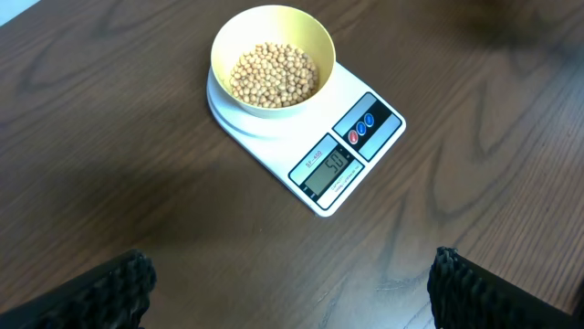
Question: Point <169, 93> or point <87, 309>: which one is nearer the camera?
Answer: Point <87, 309>

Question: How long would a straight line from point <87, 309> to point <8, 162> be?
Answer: 372 mm

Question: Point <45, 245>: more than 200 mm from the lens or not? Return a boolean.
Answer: True

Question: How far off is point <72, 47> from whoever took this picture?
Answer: 374 mm

